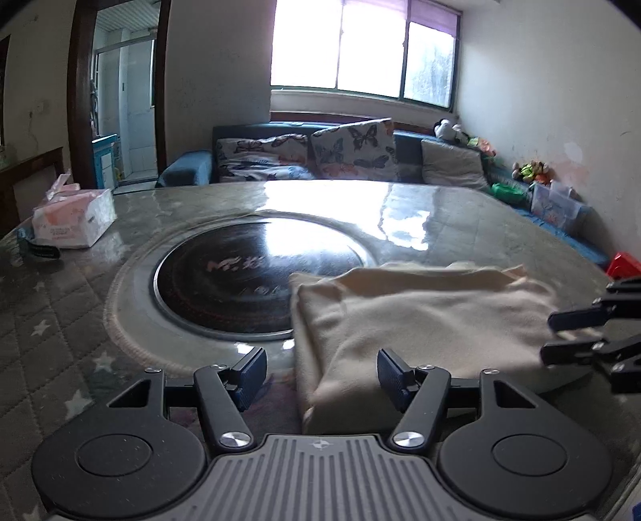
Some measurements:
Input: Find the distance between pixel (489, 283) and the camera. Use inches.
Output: about 11 in
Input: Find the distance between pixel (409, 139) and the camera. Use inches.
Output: about 82 in
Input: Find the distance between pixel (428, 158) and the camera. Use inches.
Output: about 84 in
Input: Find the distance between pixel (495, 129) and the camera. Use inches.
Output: about 89 in
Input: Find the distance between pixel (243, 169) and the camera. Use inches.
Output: about 66 in
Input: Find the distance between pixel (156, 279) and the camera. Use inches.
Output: about 11 in
